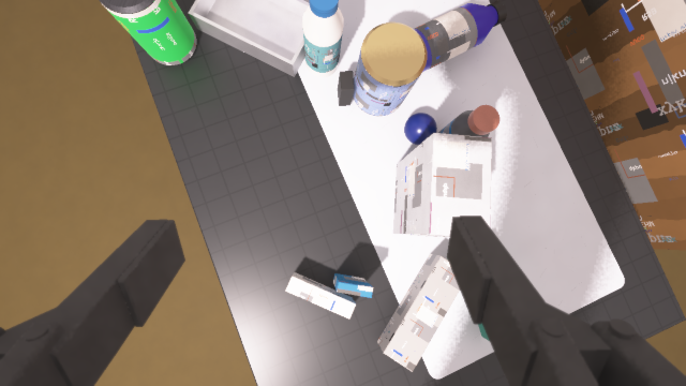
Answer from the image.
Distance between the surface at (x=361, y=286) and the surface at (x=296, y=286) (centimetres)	8.3
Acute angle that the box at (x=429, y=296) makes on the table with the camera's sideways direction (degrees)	57
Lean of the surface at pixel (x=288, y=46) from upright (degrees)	90
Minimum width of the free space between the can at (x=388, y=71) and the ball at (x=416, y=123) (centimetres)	2.1
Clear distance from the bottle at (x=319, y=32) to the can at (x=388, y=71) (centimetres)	2.8
